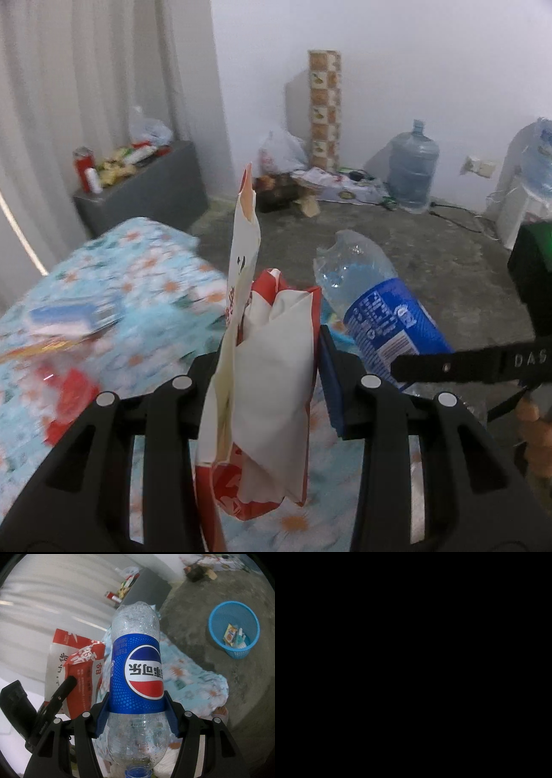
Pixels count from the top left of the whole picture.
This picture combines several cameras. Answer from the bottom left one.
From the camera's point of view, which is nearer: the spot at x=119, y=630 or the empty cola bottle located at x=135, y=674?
The closer one is the empty cola bottle located at x=135, y=674.
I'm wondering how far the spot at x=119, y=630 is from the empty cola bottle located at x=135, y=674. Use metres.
Approximately 0.068 m.
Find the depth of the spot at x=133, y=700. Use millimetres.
I'd say 100 mm.
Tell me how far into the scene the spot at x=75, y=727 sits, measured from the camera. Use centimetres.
About 6.1 cm.
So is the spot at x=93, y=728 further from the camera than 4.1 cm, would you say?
yes
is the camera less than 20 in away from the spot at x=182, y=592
no
